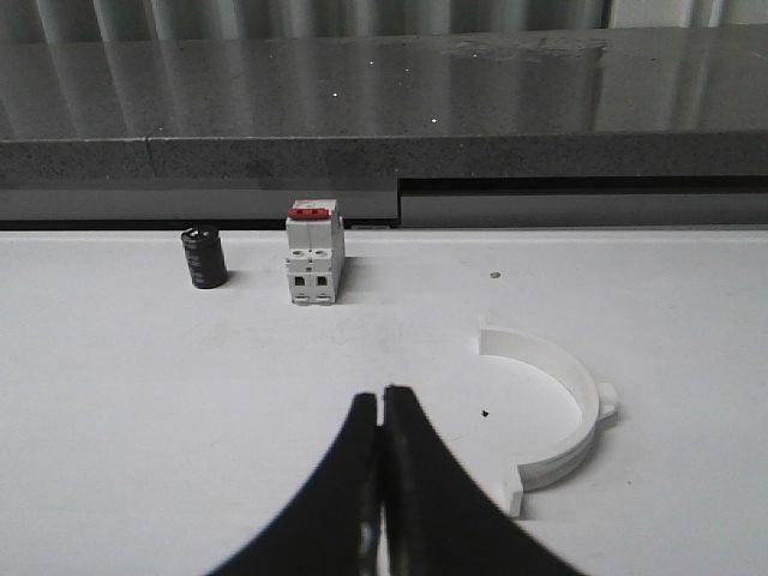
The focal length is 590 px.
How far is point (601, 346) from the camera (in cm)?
41.1
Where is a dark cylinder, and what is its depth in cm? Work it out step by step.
Position in the image: (205, 255)
Edge pixels: (198, 226), (210, 288)
Span in pixels = √((210 - 198)² + (288 - 226)²) = 63 px
True span ≈ 5.2 cm
Depth = focal length × true span / span in pixels = 590 × 5.2 / 63 = 48.7 cm
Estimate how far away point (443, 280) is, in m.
0.496
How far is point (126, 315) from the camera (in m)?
0.470
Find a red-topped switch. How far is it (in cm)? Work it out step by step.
Position in the image: (315, 255)
Edge pixels: (315, 199), (315, 304)
Span in pixels = 304 - 199 = 105 px
True span ≈ 8.3 cm
Depth = focal length × true span / span in pixels = 590 × 8.3 / 105 = 46.6 cm
